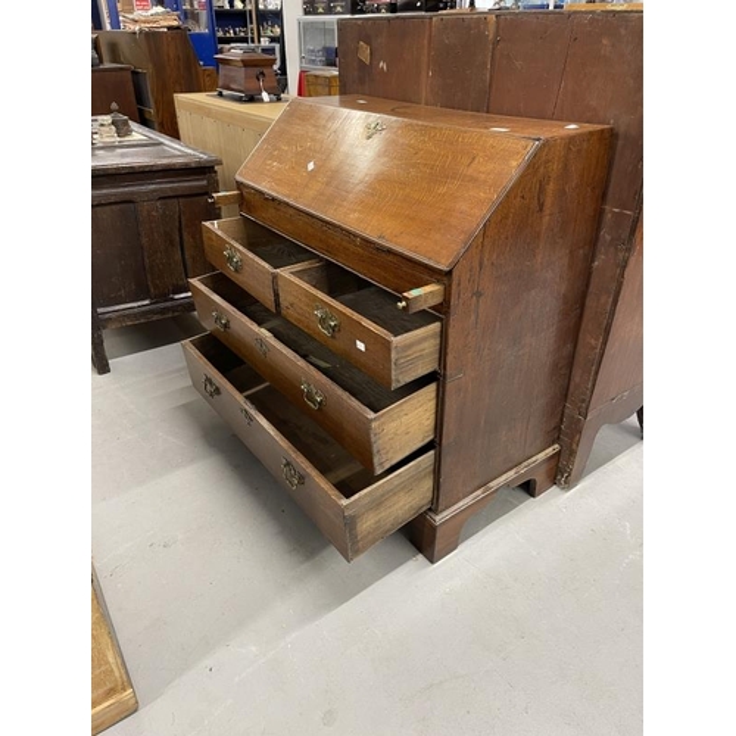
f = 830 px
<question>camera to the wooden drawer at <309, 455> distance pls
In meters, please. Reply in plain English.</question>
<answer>Close to 2.13 m.</answer>
